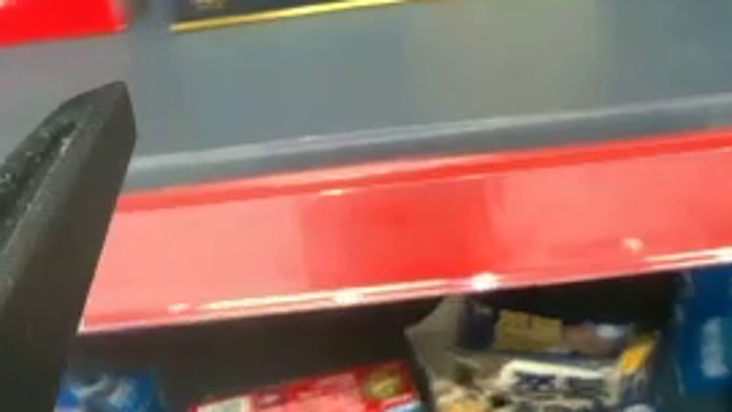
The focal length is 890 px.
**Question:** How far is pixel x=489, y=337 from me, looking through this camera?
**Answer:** 49.0 cm

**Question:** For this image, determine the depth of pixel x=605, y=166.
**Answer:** 23.9 cm

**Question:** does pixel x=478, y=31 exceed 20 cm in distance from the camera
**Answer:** Yes

